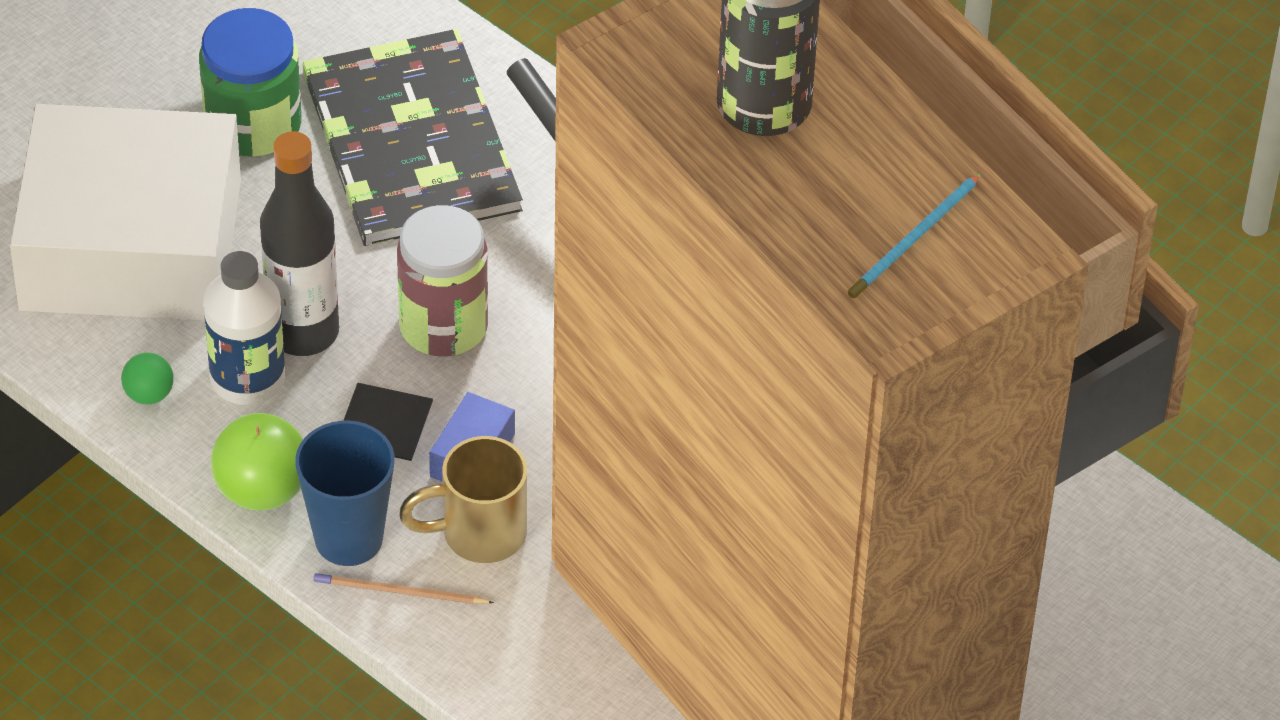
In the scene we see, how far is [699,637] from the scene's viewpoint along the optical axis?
11.408ft

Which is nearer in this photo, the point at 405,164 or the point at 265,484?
the point at 265,484

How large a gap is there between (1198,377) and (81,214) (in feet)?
4.723

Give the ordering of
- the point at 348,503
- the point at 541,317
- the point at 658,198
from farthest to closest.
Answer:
the point at 541,317
the point at 348,503
the point at 658,198

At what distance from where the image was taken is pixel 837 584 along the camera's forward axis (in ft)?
10.544

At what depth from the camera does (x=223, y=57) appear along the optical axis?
3.856 metres

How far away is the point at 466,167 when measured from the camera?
3.908 metres

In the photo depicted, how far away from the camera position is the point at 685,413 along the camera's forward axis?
329.9 centimetres

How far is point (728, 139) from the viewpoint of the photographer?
10.277 feet

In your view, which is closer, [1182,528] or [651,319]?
[651,319]

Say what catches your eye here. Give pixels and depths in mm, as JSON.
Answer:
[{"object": "mug", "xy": [478, 500], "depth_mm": 3609}]

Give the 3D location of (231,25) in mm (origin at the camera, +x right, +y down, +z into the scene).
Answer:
(-346, -283, 3879)

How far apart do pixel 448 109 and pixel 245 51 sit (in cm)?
19.4

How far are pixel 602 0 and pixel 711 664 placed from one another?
171.3 cm

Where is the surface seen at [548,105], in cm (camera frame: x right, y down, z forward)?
(-7.6, -21.2, 381.9)

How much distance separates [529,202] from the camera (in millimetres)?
3905

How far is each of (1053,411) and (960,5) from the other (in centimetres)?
194.5

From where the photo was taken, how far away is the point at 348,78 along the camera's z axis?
3.968 meters
